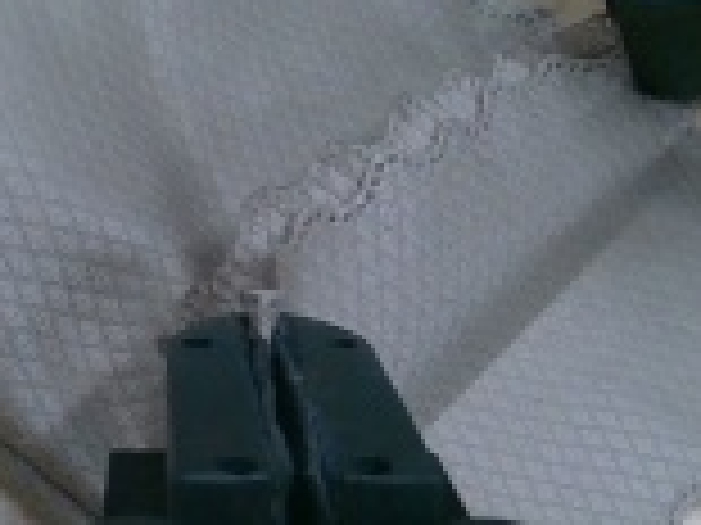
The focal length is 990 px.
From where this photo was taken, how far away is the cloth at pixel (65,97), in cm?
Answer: 11.7 cm.
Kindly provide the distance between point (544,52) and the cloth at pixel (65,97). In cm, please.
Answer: 8.4 cm.
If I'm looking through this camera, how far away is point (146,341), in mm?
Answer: 104 mm.
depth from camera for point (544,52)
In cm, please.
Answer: 16.9 cm.
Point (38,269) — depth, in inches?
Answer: 3.9 in.
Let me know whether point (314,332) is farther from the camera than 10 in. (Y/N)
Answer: N.
